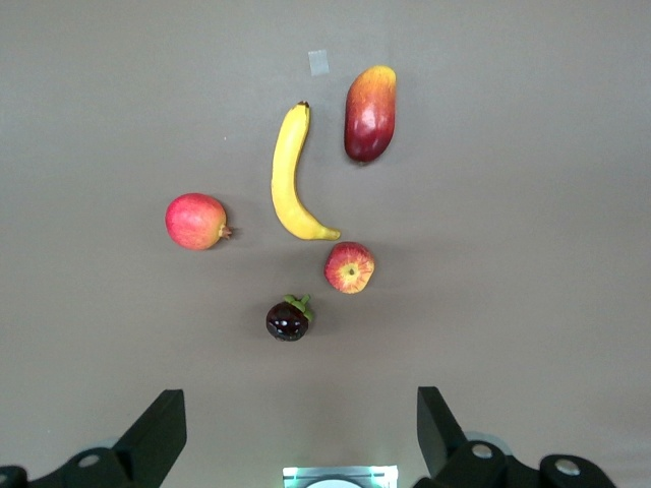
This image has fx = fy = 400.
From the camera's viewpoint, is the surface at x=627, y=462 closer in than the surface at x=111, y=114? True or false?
False.
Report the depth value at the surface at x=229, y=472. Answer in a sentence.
The camera is separated from the surface at x=229, y=472 by 26.6 in.
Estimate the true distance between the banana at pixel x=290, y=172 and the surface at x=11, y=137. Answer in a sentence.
The surface at x=11, y=137 lies at a distance from the banana at pixel x=290, y=172 of about 15.6 in.
